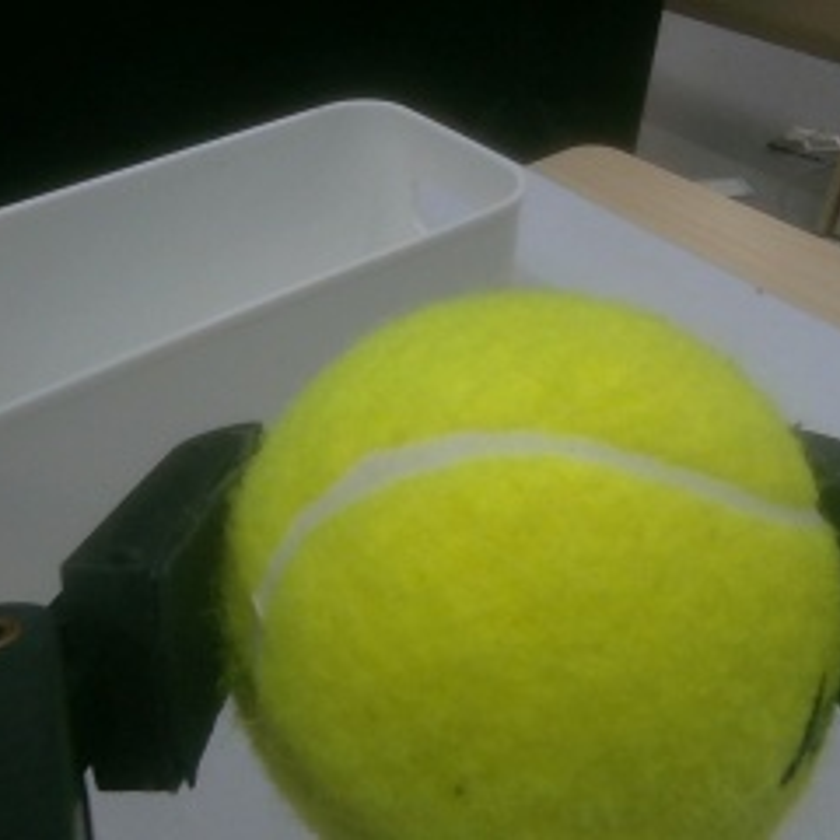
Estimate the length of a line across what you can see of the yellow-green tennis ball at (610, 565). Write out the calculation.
Actual span ≈ 4.9 cm
Endpoints: (229, 565), (838, 565)
Span in pixels = 838 − 229 = 609 px
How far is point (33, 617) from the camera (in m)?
0.064
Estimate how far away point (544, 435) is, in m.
0.052
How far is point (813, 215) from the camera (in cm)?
168.1
